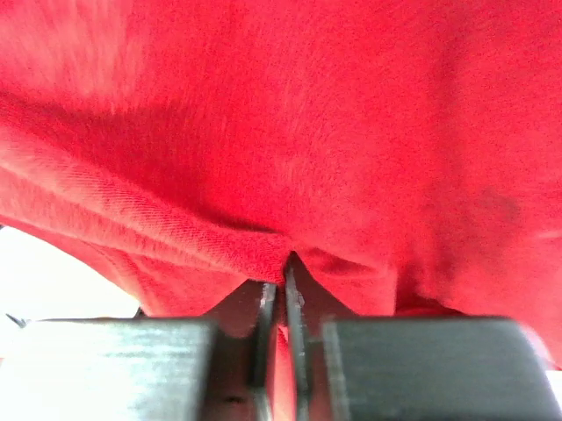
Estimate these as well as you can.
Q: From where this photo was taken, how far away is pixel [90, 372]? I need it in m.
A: about 0.031 m
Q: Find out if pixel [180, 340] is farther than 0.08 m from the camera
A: no
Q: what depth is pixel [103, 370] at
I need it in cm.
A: about 3.1 cm
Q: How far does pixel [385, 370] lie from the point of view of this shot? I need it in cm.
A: about 3.2 cm
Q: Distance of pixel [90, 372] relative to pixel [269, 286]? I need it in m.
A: about 0.082 m
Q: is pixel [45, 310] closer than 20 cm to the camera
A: no
